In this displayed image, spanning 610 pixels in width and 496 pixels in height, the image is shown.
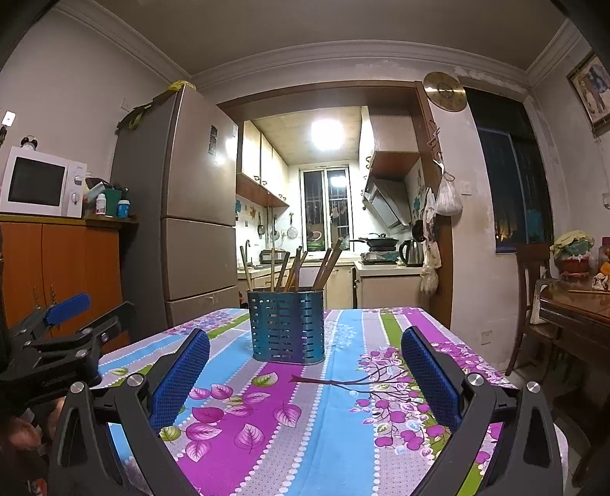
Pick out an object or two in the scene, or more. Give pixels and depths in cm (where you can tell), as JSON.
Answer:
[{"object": "flowered tablecloth", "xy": [343, 434], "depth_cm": 20.8}, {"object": "chair", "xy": [524, 295]}, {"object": "blue perforated metal holder", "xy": [286, 326], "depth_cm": 41.8}]

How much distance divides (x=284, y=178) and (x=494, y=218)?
2808 millimetres

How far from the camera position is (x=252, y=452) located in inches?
7.05

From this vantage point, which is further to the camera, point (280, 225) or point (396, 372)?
point (280, 225)

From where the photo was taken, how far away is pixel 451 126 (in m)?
1.268

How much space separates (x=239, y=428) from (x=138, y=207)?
3.588 ft

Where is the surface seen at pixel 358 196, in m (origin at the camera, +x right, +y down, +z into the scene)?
(0.821, -0.788, 3.581)

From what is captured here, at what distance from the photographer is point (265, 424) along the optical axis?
0.758ft

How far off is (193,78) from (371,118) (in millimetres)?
1590

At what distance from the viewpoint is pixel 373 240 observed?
221.4cm

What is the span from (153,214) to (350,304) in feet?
8.609

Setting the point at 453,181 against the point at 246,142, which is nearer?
the point at 453,181

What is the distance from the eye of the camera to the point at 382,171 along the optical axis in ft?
6.806

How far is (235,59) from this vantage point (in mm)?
1467

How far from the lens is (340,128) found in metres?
2.515

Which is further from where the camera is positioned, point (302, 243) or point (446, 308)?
point (302, 243)

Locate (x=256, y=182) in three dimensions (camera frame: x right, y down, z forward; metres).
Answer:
(-0.490, -0.668, 2.368)

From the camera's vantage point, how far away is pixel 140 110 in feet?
3.140
